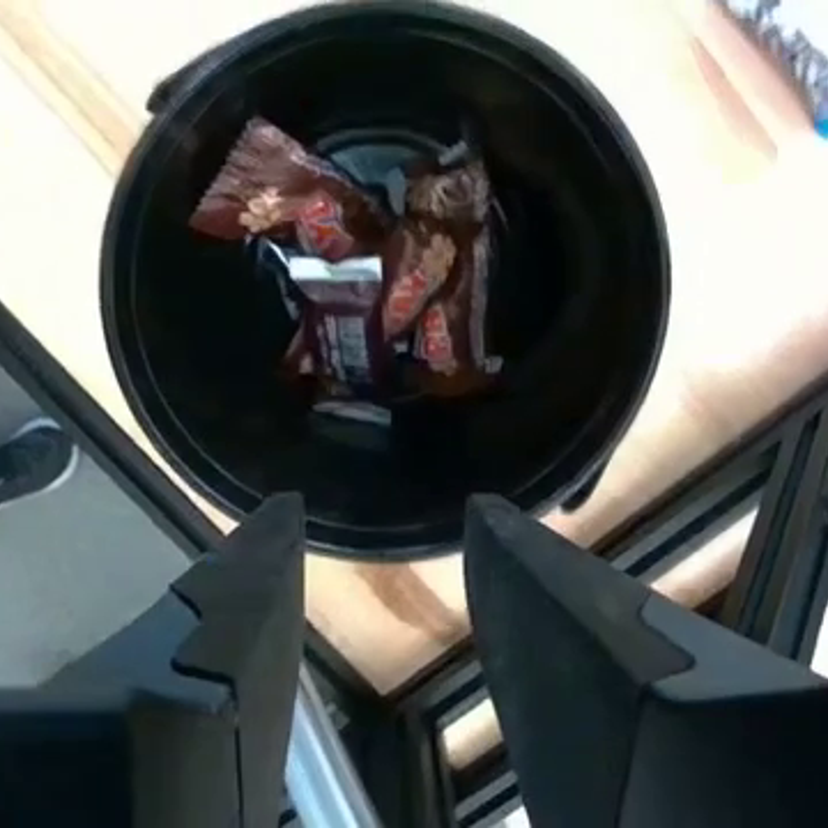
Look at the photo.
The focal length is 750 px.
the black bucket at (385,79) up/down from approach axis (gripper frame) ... up by 0.07 metres
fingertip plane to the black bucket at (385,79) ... 0.15 metres
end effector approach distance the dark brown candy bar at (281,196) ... 0.14 metres
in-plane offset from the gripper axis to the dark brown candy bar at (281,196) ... left by 0.03 metres, up by 0.04 metres
